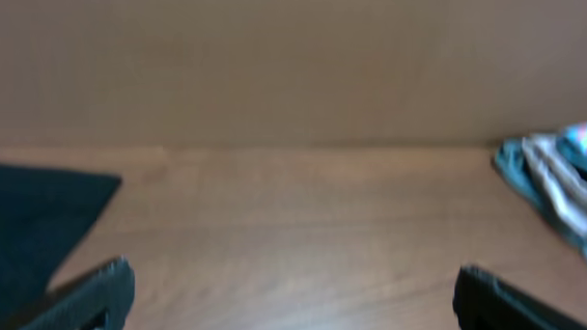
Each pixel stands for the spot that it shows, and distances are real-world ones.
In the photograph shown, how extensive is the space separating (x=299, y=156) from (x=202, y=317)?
0.997ft

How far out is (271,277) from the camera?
0.438 meters

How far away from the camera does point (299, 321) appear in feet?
1.333

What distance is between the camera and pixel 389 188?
0.580m

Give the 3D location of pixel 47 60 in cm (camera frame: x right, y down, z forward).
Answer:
(-31.2, -13.2, 42.3)

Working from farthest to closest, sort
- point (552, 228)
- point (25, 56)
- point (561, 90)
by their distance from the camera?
1. point (561, 90)
2. point (552, 228)
3. point (25, 56)

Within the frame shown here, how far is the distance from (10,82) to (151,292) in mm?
331

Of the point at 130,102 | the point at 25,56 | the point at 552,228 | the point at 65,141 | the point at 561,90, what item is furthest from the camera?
the point at 561,90

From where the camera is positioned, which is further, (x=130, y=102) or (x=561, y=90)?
(x=561, y=90)

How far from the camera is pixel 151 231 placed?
456 mm

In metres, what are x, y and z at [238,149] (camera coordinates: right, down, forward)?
(-0.096, -0.026, 0.588)

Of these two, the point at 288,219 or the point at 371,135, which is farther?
the point at 371,135

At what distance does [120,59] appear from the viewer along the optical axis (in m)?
0.438

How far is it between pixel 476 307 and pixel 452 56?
1.696 feet

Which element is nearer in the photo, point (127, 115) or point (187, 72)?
point (187, 72)

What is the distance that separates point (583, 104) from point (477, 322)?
2.616 ft

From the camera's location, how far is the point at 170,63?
45.5 cm

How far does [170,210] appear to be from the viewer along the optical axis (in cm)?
48.3

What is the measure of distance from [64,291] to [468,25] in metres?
0.551

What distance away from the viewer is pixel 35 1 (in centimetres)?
37.1

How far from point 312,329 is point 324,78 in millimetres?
346

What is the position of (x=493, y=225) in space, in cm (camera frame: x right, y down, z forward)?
(33.3, 10.1, 55.6)

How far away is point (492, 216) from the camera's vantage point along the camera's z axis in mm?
571
